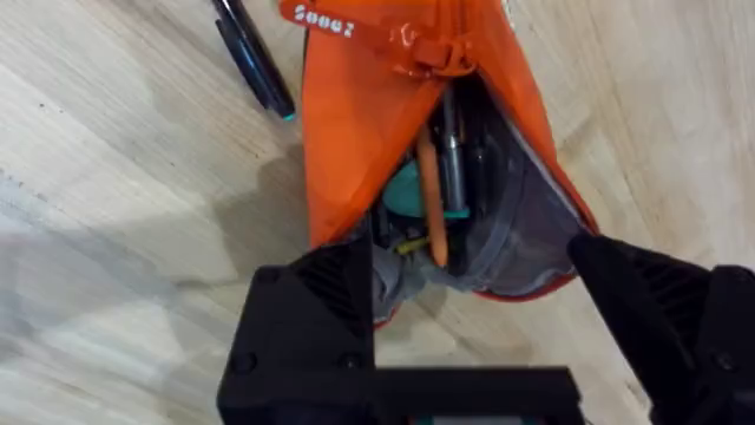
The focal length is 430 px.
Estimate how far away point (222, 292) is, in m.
0.284
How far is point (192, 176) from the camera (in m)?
0.242
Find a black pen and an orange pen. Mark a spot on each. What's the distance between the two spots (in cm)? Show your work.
Black pen: at (250, 57), depth ≈ 21.1 cm
Orange pen: at (433, 195), depth ≈ 24.0 cm
Difference in the image plane ≈ 11.5 cm
Depth difference = 24.0 - 21.1 = 2.9 cm
Total distance = sqrt(difference in the image plane^2 + depth difference^2) = sqrt(11.5^2 + 2.9^2) = 11.9 cm
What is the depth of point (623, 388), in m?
0.475
